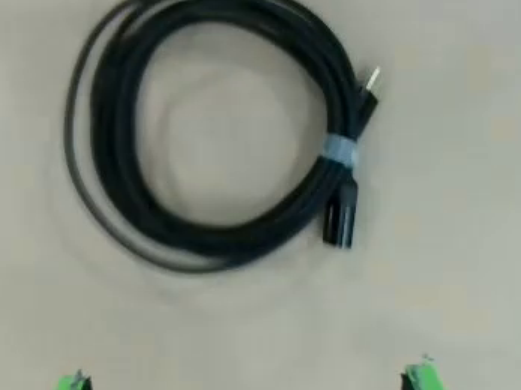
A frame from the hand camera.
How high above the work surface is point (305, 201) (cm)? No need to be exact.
2
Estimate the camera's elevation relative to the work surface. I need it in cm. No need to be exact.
27
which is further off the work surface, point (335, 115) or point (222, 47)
point (335, 115)
